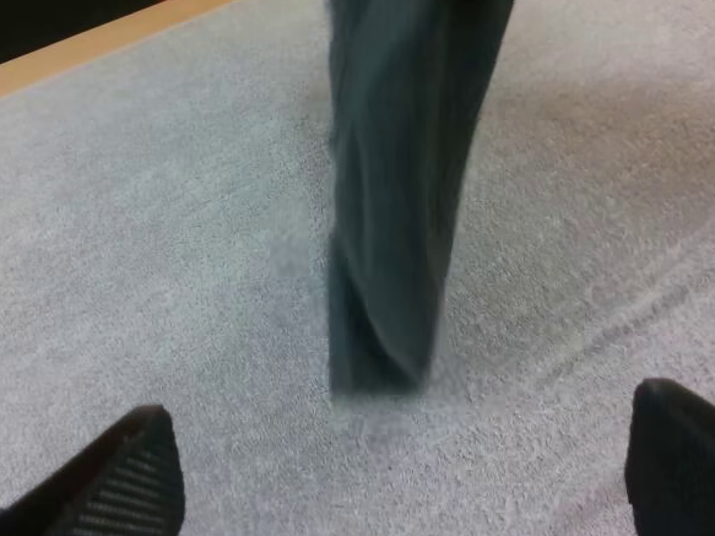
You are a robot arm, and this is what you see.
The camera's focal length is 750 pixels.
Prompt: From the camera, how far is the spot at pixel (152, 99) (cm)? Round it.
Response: 57

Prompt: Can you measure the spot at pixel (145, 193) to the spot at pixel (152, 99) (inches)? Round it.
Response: 4

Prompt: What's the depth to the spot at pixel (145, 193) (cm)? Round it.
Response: 51

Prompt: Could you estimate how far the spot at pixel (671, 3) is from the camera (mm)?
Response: 652

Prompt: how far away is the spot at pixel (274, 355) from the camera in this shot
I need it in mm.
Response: 439

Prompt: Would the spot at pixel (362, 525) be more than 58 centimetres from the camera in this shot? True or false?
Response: False.

